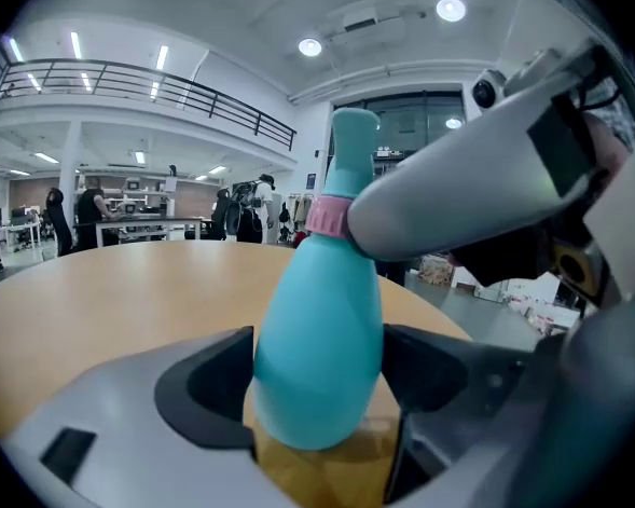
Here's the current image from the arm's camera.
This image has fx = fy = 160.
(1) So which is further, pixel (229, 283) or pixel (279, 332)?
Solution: pixel (229, 283)
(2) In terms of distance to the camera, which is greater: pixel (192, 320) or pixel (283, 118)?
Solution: pixel (283, 118)
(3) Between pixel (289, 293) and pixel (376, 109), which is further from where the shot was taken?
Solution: pixel (376, 109)
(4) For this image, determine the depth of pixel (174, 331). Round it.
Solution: 0.15 m
